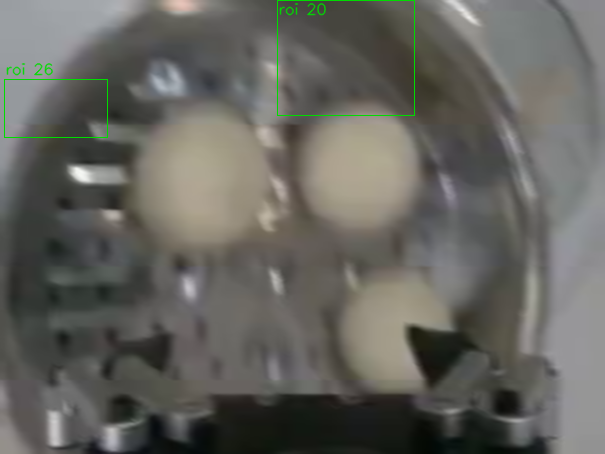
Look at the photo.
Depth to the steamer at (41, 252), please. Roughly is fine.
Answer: Around 0.28 m.
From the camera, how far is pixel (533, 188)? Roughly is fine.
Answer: Around 0.34 m.
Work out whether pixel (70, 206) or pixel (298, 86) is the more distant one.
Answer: Pixel (298, 86).
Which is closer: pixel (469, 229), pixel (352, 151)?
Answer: Pixel (352, 151).
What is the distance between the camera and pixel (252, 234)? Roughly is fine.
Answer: Around 0.33 m.
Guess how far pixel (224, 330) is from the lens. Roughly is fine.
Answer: Around 0.33 m.
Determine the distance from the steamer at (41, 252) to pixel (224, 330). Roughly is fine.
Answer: Around 0.11 m.
